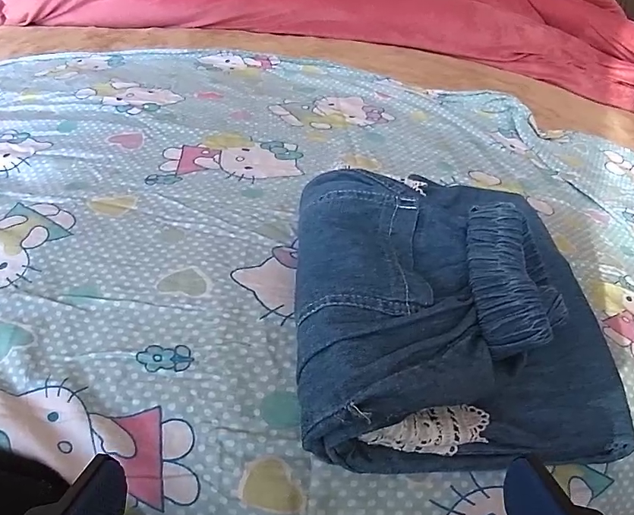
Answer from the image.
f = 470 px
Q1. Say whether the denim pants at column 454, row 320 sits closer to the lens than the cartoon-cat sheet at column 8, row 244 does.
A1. Yes

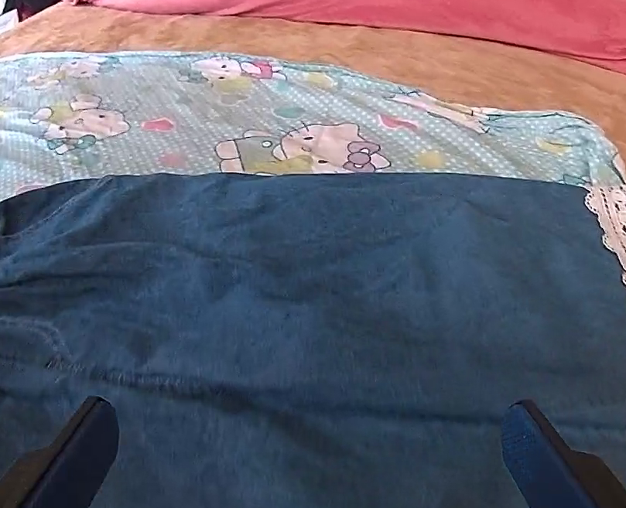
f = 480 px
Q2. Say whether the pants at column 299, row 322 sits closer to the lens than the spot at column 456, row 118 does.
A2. Yes

